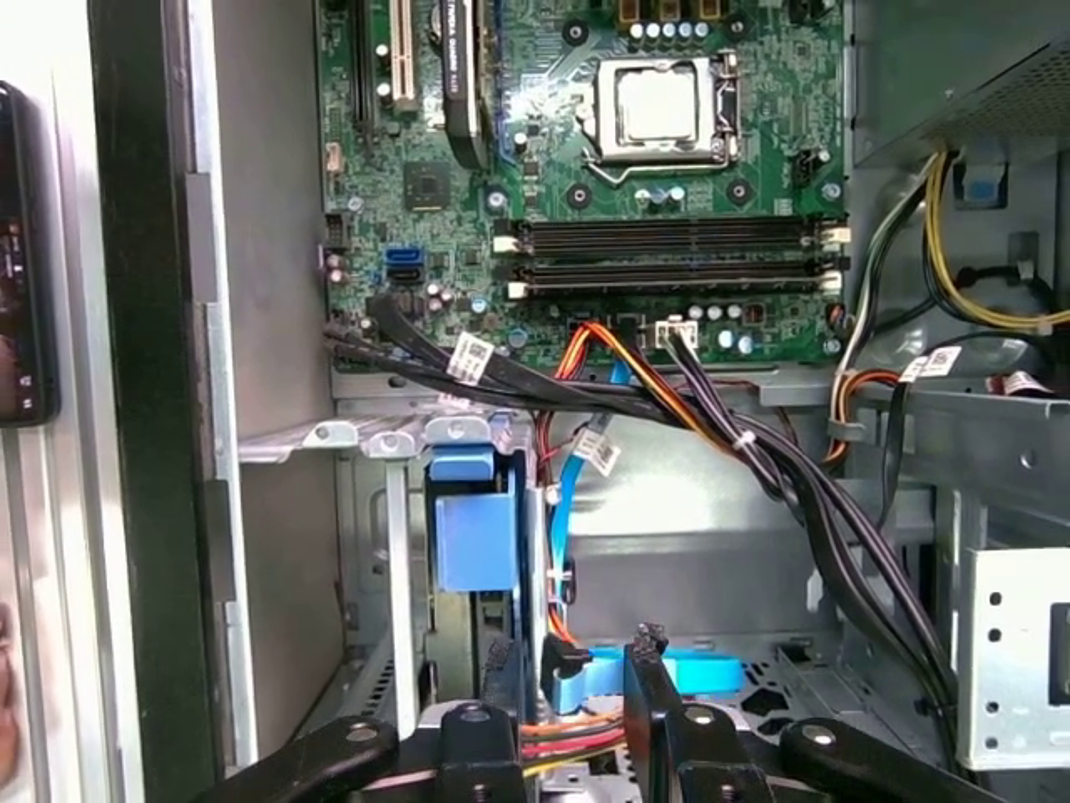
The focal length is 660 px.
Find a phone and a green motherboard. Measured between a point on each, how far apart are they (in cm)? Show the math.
Phone: at (27, 355), depth ≈ 32.3 cm
Green motherboard: at (622, 201), depth ≈ 31.0 cm
Difference across the image ≈ 30.0 cm
Depth difference = 32.3 − 31.0 = 1.3 cm
Total distance = √(difference across the image² + depth difference²) = √(30.0² + 1.3²) = 30.0 cm
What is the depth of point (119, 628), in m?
0.34
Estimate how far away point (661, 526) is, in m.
0.34
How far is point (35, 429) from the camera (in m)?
0.34
